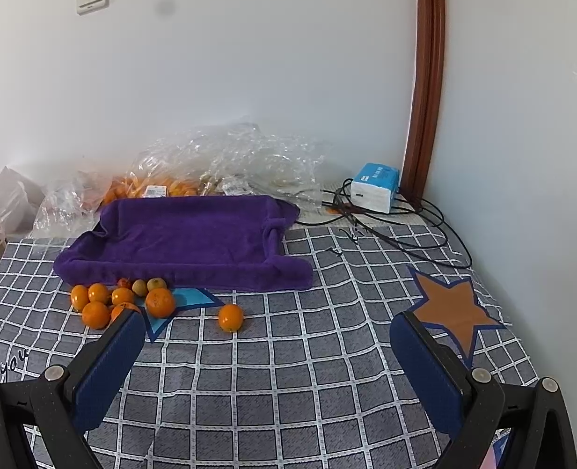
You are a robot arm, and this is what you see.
camera proximity point (242, 60) vs point (54, 251) - Point (54, 251).
measured depth of point (395, 115) - 66.3 cm.
lens-to-point (70, 139) distance - 57.0 cm.
nearest pick (point (358, 39), point (141, 436)) - Point (141, 436).
point (54, 251) → point (277, 270) length - 43.0 cm.
distance camera to point (277, 270) - 39.4 cm.
point-to-point distance point (70, 139)–point (358, 39) - 76.9 cm.
